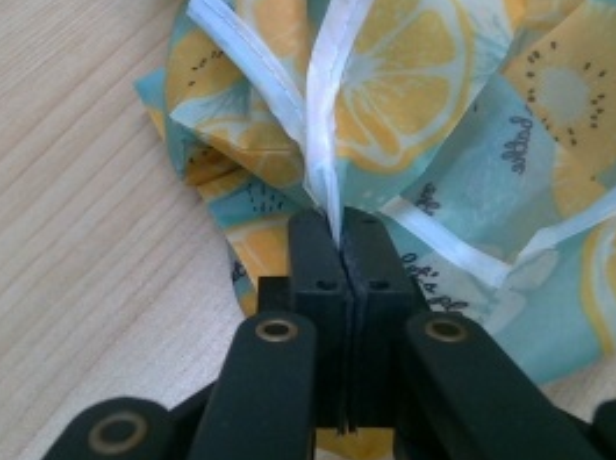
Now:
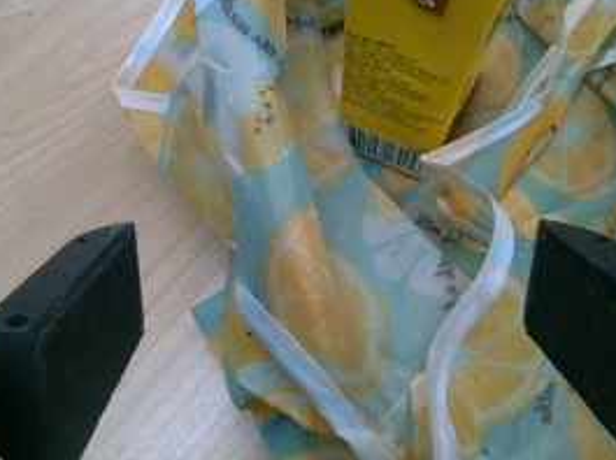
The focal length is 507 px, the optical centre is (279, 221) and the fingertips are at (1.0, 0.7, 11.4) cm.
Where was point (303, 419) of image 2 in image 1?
[242, 144]
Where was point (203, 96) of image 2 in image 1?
out of view
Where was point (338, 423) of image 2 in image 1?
[292, 127]
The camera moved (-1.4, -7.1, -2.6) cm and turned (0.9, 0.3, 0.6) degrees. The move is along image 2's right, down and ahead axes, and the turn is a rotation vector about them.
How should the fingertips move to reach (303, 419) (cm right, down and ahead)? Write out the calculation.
Same point in image 1: (242, 144)
Lens distortion: small
Corrected for the turn = (242, 144) rotated by (-0.9, -0.3, -0.6) degrees = (239, 153)
Parallax in y = 153 - 419 = -266 px
Pixels from centre = 153 - 221 = -68 px
Depth = (focal length × move down - pixels from centre × move ahead) / parallax = (507 × (-7.1) - (-68) × (-2.6)) / (-266) = (-3599.7 - 176.8) / (-266) = -3776.5 / (-266) = 14.2 cm
Right of the camera = (x - centre x) × depth / focal length = (303 - 279) × 14.2 / 507 = 0.7 cm
Down from the camera = (y - centre y) × depth / focal length = (419 - 221) × 14.2 / 507 = 5.5 cm
From the fingertips = (right, down, depth) - fingertips = (0.7, 5.5, 14.2) - (1.0, 0.7, 11.4) = (-0.3, 4.8, 2.8) cm
Between the fingers? no
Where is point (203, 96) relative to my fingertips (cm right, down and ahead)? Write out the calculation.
Same point in image 1: out of view, so can't triangulate
Depth ≈ 14.5 cm
Right of the camera = (x - centre x) × depth / focal length = (203 - 279) × 14.5 / 507 = -2.2 cm
Down from the camera = (y - centre y) × depth / focal length = (96 - 221) × 14.5 / 507 = -3.6 cm
From the fingertips = (right, down, depth) - fingertips = (-2.2, -3.6, 14.5) - (1.0, 0.7, 11.4) = (-3.2, -4.3, 3.1) cm
Between the fingers? no
